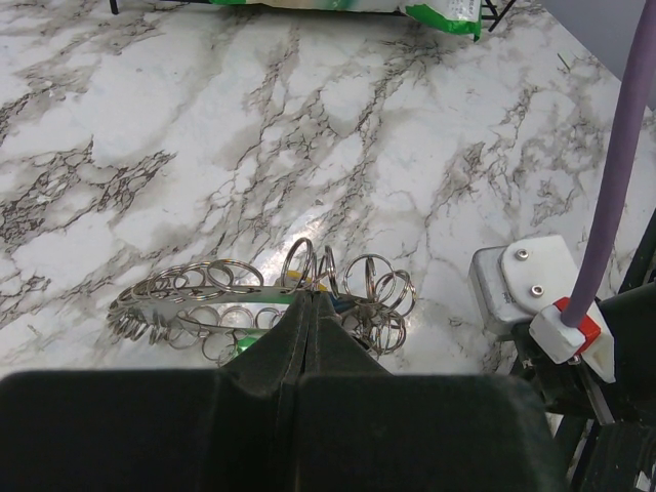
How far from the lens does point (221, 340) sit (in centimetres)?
27.0

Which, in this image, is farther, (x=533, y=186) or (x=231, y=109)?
(x=533, y=186)

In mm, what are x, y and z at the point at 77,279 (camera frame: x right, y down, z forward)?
(-163, 18, 256)

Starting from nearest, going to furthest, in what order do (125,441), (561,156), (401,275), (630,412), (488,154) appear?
(125,441)
(630,412)
(401,275)
(488,154)
(561,156)

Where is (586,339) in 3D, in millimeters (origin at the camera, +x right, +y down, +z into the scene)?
(99, 34, 154)

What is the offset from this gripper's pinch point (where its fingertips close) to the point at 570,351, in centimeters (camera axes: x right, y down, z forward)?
(9.8, 2.0, 0.3)

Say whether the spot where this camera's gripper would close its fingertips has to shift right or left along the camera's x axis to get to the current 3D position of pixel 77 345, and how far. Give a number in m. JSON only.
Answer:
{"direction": "left", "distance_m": 0.149}

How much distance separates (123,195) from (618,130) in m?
0.286

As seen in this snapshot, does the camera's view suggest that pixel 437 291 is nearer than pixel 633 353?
No

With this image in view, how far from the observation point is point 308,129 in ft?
1.165

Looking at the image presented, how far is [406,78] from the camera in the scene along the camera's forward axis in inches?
16.51

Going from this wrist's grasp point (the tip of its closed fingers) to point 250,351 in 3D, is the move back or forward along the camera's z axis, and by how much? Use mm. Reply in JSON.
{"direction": "back", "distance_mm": 59}

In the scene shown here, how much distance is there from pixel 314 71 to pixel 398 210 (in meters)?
0.158

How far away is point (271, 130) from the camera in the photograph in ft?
1.123

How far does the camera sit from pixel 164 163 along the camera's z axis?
0.302 metres

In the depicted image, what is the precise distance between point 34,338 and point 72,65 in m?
0.208

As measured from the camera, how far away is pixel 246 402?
1.66 inches

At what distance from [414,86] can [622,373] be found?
12.86 inches

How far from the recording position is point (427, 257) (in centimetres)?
34.9

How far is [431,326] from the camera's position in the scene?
12.87 inches

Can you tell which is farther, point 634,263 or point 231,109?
point 634,263

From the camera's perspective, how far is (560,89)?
504mm

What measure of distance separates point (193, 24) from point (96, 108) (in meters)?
0.122

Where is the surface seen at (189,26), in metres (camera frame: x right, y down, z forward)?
(-0.126, -0.200, 0.353)

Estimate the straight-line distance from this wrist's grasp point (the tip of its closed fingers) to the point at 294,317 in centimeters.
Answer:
3.5

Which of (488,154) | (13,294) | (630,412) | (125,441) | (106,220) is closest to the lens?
(125,441)

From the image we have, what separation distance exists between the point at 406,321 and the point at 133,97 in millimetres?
278
